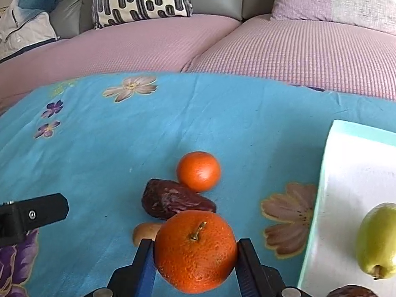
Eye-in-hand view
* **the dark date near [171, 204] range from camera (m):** 0.18
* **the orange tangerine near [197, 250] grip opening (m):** 0.04
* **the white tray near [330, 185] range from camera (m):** 0.19
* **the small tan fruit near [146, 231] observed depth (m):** 0.17
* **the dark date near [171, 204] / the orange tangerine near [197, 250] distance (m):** 0.08
